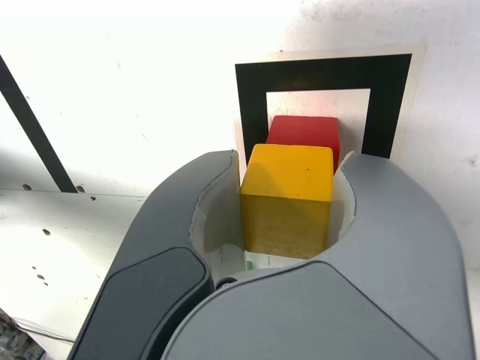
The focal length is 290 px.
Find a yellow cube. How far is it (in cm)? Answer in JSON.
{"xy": [286, 191], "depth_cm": 11.4}
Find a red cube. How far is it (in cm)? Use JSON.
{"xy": [289, 130], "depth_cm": 17.1}
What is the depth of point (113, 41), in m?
0.18
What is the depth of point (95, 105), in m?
0.21
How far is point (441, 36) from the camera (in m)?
0.15
